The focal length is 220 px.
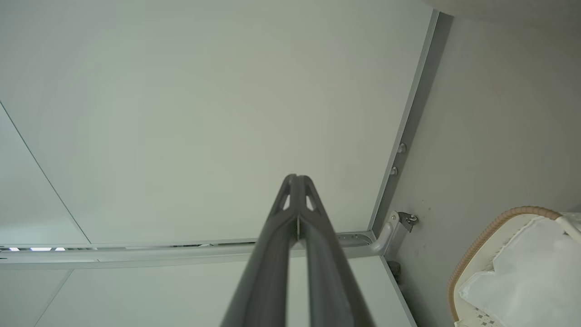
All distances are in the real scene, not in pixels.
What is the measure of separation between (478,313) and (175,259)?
2.874 ft

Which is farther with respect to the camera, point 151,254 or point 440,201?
point 151,254

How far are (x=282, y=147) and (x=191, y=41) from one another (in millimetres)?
387

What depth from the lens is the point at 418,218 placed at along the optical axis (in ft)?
2.50

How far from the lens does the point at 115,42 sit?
1.724 ft

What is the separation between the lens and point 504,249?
36.5cm

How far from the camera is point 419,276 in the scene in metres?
0.76

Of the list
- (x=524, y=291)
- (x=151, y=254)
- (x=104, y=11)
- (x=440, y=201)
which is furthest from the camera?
(x=151, y=254)

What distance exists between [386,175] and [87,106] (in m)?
0.97

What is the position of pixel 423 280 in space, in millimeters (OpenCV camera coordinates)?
(449, 396, 736)

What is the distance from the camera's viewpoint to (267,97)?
25.60 inches

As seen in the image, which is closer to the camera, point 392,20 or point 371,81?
point 392,20

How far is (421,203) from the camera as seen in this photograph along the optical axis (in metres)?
0.75

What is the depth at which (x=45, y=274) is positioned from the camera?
703mm

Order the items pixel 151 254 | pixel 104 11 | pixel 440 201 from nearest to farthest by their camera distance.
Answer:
pixel 104 11, pixel 440 201, pixel 151 254

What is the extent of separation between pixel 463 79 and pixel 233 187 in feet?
2.50

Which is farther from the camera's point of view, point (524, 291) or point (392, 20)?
point (392, 20)

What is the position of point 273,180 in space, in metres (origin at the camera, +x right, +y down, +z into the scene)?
(-0.058, 0.066, 0.806)

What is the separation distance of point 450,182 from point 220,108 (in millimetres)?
691

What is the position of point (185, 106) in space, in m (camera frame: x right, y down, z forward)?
(-0.297, -0.162, 0.631)

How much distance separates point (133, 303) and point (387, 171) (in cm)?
95.2

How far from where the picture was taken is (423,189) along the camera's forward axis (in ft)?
2.42

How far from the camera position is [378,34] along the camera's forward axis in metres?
0.58
